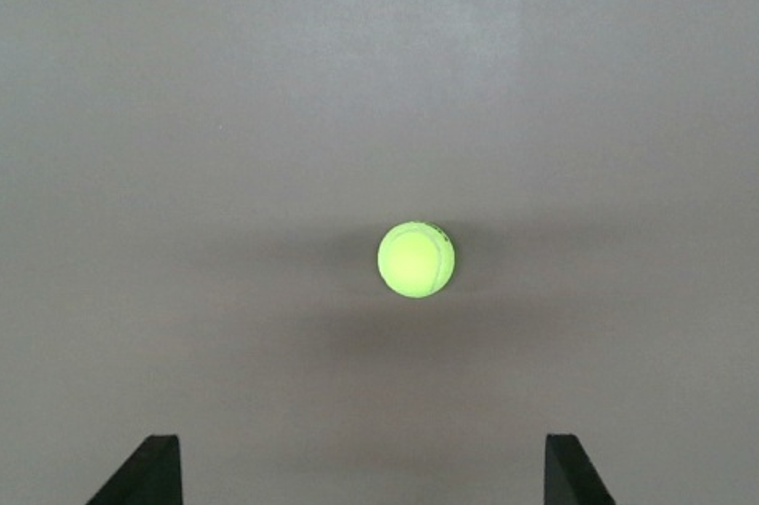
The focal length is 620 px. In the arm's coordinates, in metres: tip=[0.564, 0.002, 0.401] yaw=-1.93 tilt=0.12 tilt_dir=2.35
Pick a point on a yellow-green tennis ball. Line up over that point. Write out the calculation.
Yellow-green tennis ball: pixel (415, 254)
Spot straight below the gripper: (415, 194)
Error right in the picture ≈ 0.002 m
Error up in the picture ≈ -0.033 m
Picture right, in the arm's axes = (cos(yaw), sin(yaw)) = (cos(-1.93), sin(-1.93)) = (-0.352, -0.936)
Picture up, in the arm's axes = (-sin(yaw), cos(yaw)) = (0.936, -0.352)
Move = error right × picture right + error up × picture up = 0.002 × (-0.352, -0.936) + (-0.033) × (0.936, -0.352) = (-0.032, 0.010) m
Goal = tip + move = (0.564, 0.002) + (-0.032, 0.010) = (0.532, 0.012) m
Distance to move = √((-0.032)² + 0.010²) = 0.034 m
Lined up to begin with (within 0.02 m)? 0.034 ≥ 0.02, so no
